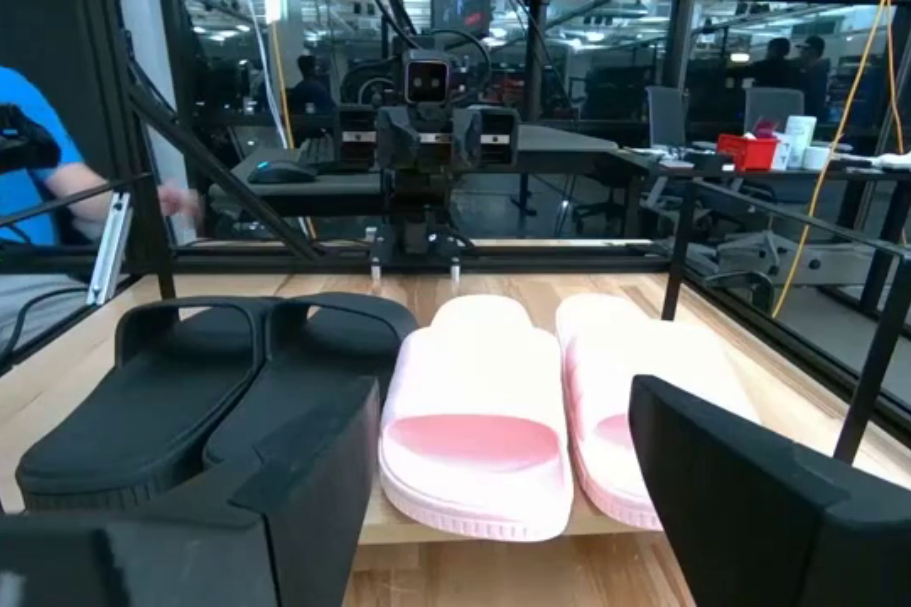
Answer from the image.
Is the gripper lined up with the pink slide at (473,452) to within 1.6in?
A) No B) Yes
A) No

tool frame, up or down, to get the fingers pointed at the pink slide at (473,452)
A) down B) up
A) down

